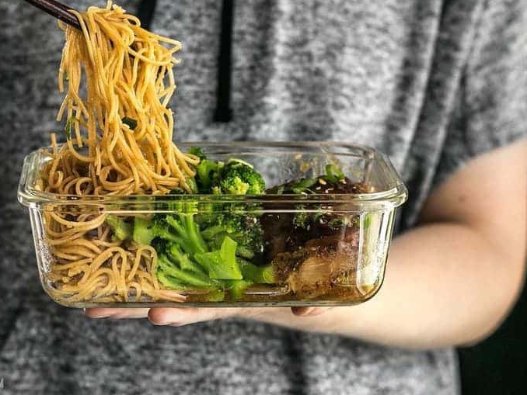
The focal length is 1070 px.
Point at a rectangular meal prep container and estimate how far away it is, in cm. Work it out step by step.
Position in the image: (288, 247)
Opposite edges: (36, 247), (394, 216)
Size in pixels = sqrt((394 - 36)^2 + (247 - 216)^2) = 359 px
Real size: about 18.5 cm
Distance from the camera = focal length * real size / size in pixels = 1070 * 18.5 / 359 = 55.1 cm
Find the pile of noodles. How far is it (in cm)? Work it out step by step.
Position in the image: (111, 152)
Opposite edges: (99, 301), (120, 8)
Size in pixels = sqrt((120 - 99)^2 + (301 - 8)^2) = 294 px
Real size: about 16.0 cm
Distance from the camera = focal length * real size / size in pixels = 1070 * 16.0 / 294 = 58.2 cm
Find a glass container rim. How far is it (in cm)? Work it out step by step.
Position in the image: (263, 199)
Opposite edges: (18, 190), (397, 174)
Size in pixels = sqrt((397 - 18)^2 + (190 - 174)^2) = 379 px
Real size: about 19.5 cm
Distance from the camera = focal length * real size / size in pixels = 1070 * 19.5 / 379 = 55.1 cm
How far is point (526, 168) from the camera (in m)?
0.778
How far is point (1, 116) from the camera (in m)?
0.749
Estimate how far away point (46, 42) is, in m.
0.732
